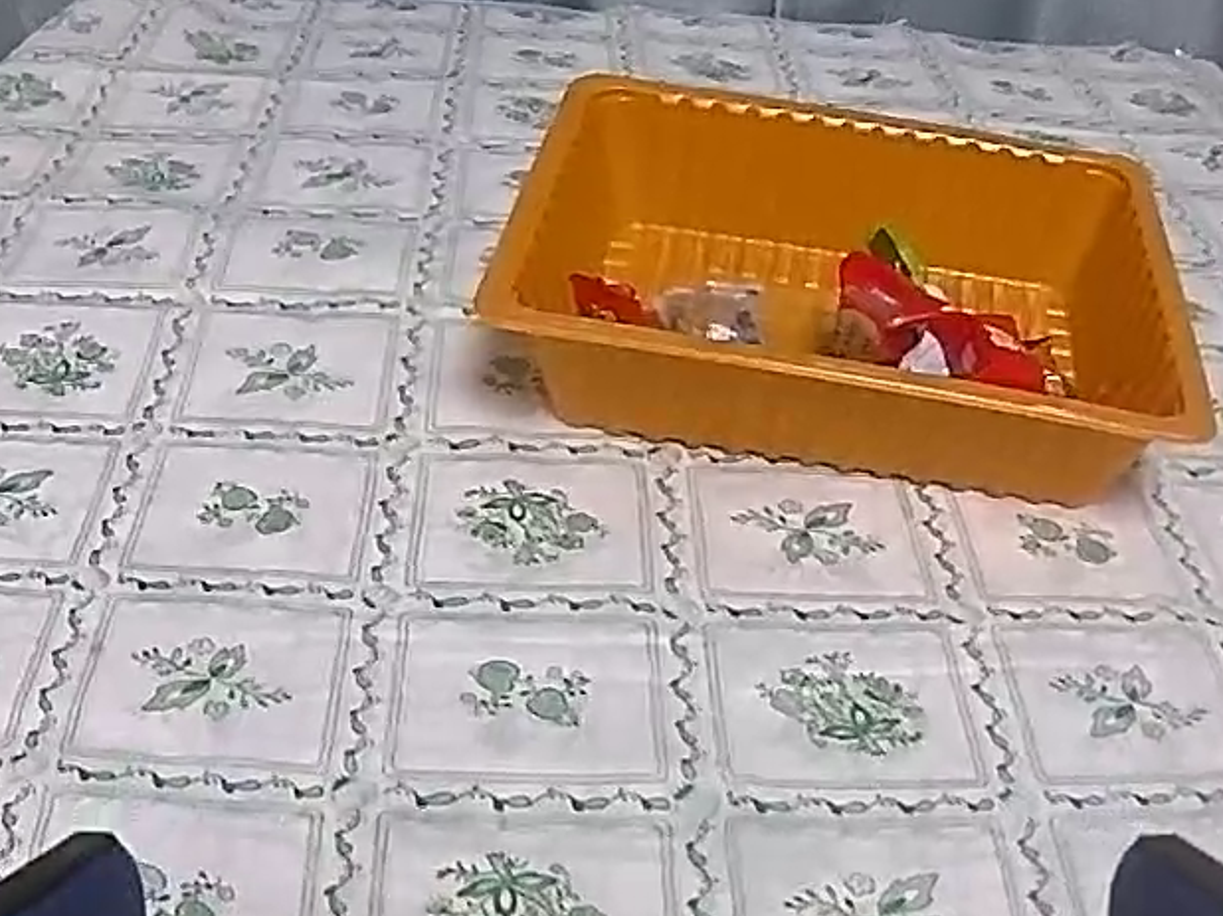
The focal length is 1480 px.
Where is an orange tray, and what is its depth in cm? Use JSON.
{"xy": [650, 186], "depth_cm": 68.7}
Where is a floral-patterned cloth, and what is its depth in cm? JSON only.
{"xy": [628, 839], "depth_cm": 42.2}
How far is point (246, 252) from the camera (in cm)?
64.6
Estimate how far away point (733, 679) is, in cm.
47.7
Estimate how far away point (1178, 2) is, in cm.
97.9
